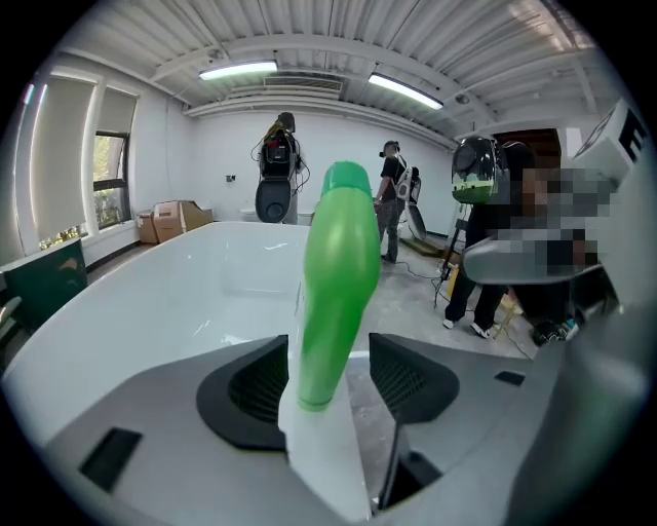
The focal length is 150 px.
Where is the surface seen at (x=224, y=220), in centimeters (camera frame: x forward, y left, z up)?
(293.0, 225.7, 89.4)

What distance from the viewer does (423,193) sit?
3076mm

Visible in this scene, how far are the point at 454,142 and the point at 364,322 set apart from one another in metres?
4.043

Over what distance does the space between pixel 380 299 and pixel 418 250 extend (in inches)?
82.41

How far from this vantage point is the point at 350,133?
248.2cm

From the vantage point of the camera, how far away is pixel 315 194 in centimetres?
293.3

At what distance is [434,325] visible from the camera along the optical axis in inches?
41.91

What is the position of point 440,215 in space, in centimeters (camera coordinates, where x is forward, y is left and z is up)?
(332.5, -283.4, 117.1)

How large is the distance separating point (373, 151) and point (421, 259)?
2.296 metres

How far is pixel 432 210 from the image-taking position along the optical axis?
3.255m

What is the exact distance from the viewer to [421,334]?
0.965m

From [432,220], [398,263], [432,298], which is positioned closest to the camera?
[432,298]

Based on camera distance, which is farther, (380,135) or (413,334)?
(380,135)

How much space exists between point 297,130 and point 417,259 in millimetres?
3234

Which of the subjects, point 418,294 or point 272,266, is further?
point 418,294

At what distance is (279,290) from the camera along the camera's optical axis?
96.7cm

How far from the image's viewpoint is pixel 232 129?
2.220 m

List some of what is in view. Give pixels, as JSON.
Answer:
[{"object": "bottle", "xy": [335, 298]}]
